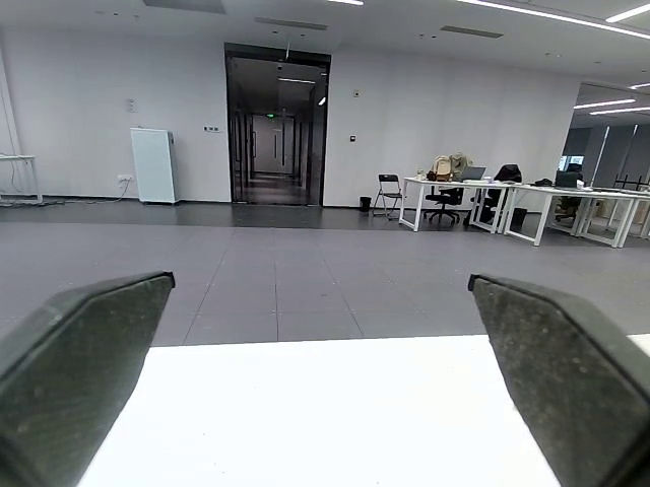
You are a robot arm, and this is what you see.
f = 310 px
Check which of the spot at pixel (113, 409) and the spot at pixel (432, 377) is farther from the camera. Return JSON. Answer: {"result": "spot at pixel (432, 377)"}
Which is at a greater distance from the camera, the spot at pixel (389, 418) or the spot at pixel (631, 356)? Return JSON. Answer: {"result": "spot at pixel (389, 418)"}
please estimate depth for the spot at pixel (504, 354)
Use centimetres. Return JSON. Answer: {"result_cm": 8}
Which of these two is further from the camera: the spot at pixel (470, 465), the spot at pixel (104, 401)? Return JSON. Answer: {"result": "spot at pixel (470, 465)"}
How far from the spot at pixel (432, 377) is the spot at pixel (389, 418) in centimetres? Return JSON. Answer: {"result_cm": 9}
